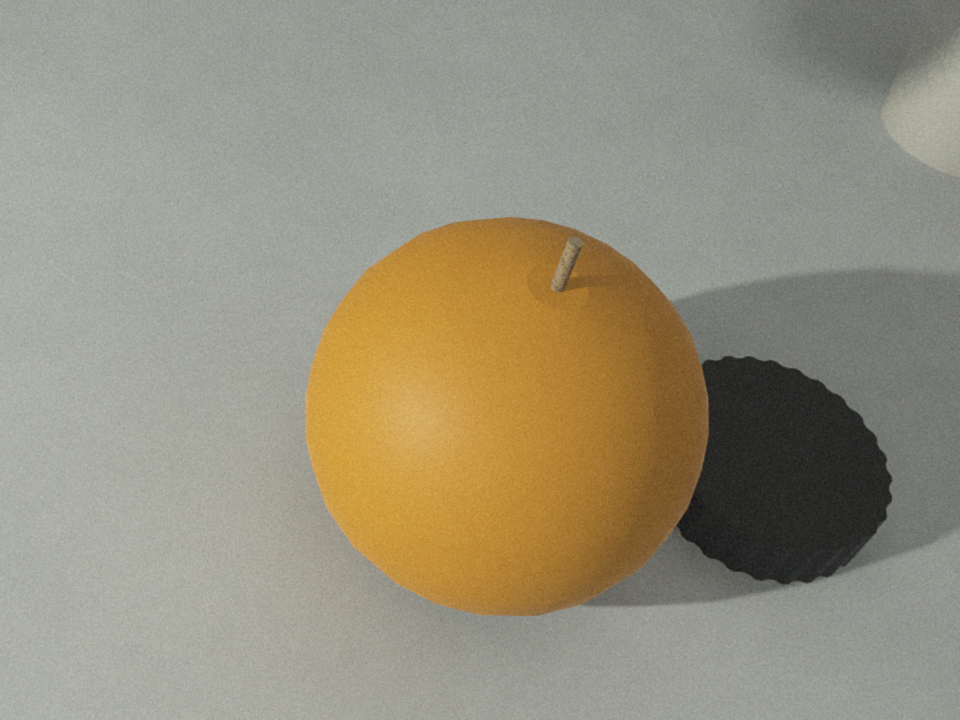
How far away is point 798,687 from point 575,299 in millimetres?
99

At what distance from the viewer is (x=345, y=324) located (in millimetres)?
191

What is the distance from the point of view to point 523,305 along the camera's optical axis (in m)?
0.180

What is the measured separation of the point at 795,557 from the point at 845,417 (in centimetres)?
4.3

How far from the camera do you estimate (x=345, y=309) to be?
0.195 metres

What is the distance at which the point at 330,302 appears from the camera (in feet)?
0.865

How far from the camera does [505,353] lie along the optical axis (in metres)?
0.175

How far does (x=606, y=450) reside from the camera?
176mm

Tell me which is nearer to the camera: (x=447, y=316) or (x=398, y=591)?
(x=447, y=316)

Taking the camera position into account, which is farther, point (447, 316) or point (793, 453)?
point (793, 453)

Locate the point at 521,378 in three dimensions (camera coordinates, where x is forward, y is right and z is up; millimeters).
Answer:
(174, 6, -3)

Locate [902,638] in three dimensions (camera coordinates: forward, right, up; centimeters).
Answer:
(23.8, 9.0, -5.9)

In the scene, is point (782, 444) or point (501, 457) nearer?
point (501, 457)

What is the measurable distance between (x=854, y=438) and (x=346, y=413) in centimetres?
13.1

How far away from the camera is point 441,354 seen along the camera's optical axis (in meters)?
0.176

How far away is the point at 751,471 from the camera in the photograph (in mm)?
242

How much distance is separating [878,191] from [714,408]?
0.447ft
